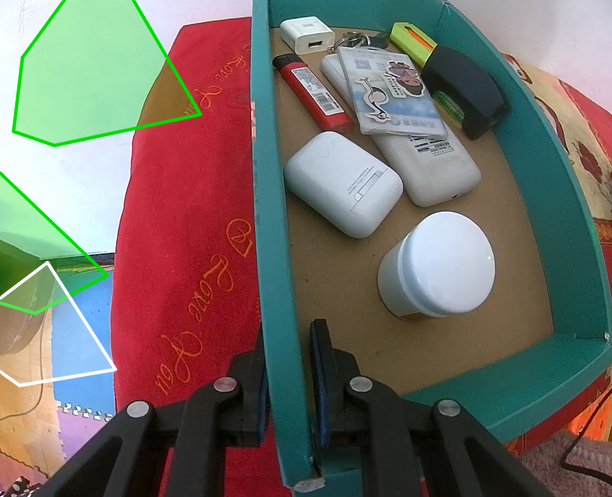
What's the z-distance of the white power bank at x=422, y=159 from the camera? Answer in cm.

14.5

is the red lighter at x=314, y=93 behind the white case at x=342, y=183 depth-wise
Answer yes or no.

Yes

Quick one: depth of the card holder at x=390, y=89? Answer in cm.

15.6

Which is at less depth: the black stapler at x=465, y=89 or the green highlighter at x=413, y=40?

black stapler

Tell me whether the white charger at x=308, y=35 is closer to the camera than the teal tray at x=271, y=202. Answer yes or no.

No

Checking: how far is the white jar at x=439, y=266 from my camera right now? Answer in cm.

9.4

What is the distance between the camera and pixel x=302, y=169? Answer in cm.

13.0

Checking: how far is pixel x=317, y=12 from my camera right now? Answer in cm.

20.0

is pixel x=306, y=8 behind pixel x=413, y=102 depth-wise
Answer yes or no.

Yes

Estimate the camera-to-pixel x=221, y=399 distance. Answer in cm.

6.8

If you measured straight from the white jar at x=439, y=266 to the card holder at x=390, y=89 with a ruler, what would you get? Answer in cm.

12.2

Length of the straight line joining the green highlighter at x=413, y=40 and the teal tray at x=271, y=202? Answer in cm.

22.8

